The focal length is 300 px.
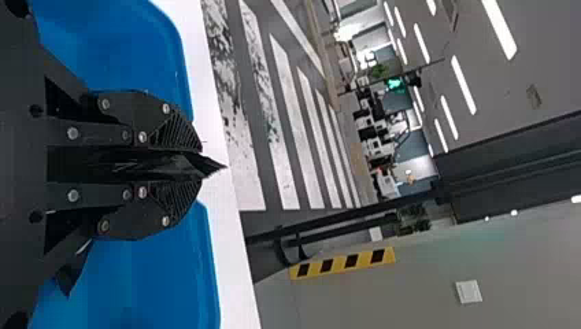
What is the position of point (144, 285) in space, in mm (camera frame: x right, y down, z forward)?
(-127, 103, 249)

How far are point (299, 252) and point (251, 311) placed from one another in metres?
2.170

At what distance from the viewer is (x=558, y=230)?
67.60 inches

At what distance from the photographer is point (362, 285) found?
2076 mm

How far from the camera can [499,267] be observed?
5.878 ft

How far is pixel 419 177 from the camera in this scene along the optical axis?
8019 millimetres

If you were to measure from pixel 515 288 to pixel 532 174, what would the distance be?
94.9 centimetres

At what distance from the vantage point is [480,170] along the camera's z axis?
1.293m

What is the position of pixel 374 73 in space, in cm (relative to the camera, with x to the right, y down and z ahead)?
(202.0, -228.5, 754.5)

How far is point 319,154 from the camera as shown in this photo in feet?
14.197

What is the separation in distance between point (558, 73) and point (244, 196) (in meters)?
3.293

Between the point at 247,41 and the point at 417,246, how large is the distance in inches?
93.01

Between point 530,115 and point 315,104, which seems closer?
point 530,115

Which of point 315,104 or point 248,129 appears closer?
point 248,129

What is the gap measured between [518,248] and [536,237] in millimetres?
116

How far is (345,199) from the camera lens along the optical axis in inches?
199.37

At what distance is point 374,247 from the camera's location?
2238 mm

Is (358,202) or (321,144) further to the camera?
(358,202)

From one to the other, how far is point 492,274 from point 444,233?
14.29 inches

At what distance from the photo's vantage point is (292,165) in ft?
10.165

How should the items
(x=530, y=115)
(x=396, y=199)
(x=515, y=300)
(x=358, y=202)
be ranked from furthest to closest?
(x=358, y=202)
(x=530, y=115)
(x=515, y=300)
(x=396, y=199)

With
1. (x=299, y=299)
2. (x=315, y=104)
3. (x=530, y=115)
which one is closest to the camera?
(x=299, y=299)

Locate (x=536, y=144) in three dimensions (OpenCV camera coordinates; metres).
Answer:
(1.028, -0.079, 1.256)
